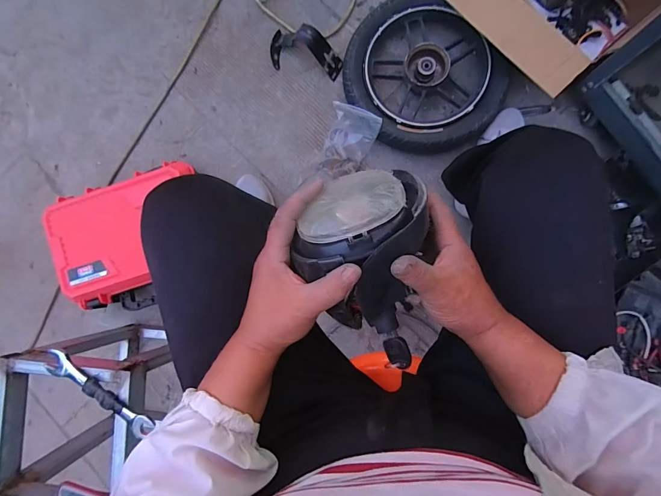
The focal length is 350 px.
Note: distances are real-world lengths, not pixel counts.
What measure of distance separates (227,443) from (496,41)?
800 millimetres

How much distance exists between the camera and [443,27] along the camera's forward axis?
0.781 meters

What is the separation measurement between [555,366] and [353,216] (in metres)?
0.201

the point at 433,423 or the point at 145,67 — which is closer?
the point at 433,423

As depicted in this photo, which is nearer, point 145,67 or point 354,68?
point 354,68

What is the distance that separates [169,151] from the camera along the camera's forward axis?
88.5cm

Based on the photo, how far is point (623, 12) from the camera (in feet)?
2.485

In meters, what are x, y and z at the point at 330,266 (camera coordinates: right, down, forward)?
(0.000, 0.015, 0.273)

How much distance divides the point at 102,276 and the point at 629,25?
1268 millimetres

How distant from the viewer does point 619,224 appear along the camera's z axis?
2.344ft

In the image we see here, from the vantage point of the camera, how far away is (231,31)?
882 mm

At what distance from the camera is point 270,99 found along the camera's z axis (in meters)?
0.859

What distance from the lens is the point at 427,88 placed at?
763 mm

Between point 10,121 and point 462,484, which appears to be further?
point 10,121

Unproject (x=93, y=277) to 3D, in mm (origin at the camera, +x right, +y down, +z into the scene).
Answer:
(-521, 66, 768)

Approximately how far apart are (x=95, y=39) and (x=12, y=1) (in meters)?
0.297

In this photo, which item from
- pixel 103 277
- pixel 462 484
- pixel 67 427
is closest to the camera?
pixel 462 484

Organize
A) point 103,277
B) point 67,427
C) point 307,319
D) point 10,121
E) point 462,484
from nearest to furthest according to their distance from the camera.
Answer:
point 462,484 < point 307,319 < point 103,277 < point 67,427 < point 10,121

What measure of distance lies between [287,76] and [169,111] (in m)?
0.316

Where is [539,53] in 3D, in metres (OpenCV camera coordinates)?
(0.395, -0.366, 0.660)

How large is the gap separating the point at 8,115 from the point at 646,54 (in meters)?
1.520

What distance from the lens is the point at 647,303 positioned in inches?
29.05

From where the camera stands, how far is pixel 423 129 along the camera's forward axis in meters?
0.742
